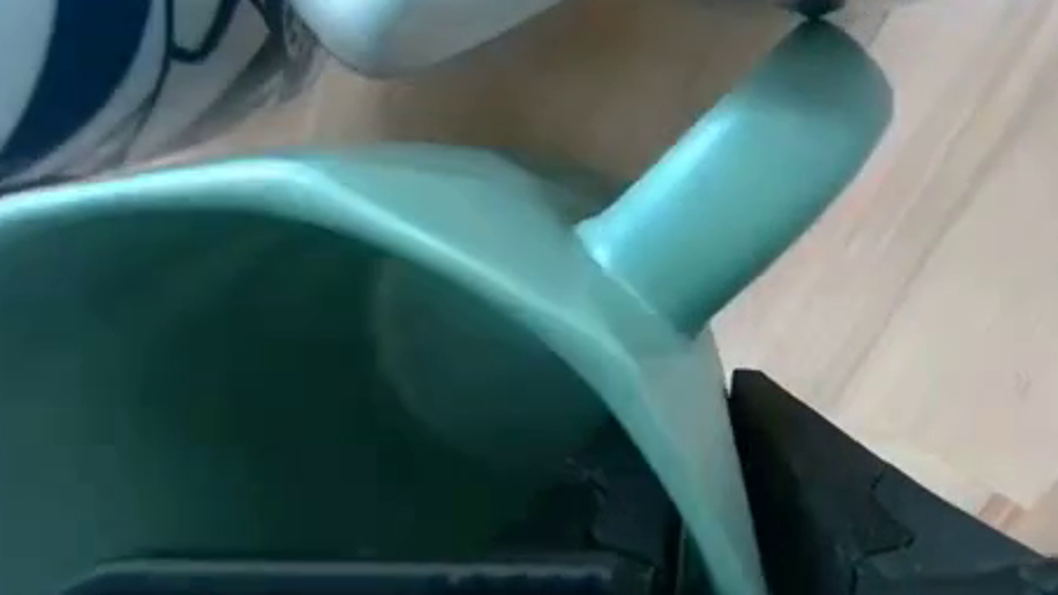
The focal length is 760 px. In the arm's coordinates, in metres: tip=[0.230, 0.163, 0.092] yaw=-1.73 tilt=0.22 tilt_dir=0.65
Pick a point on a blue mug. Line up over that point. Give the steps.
Blue mug: pixel (101, 36)
Spot straight below the gripper: (741, 270)
Offset right in the image ≈ -0.073 m
Offset up in the image ≈ 0.051 m
Image right, in the arm's axes = (cos(yaw), sin(yaw)) = (cos(-1.73), sin(-1.73)) = (-0.159, -0.987)
Image up, in the arm's axes = (-sin(yaw), cos(yaw)) = (0.987, -0.159)
Move = offset right · image right + offset up · image up = -0.073 · (-0.159, -0.987) + 0.051 · (0.987, -0.159) = (0.062, 0.064) m
New position = tip + move = (0.230, 0.163) + (0.062, 0.064) = (0.292, 0.227) m
Length of the move = √(0.062² + 0.064²) = 0.089 m
Lined up before moving (within 0.02 m)? 0.089 ≥ 0.02, so no
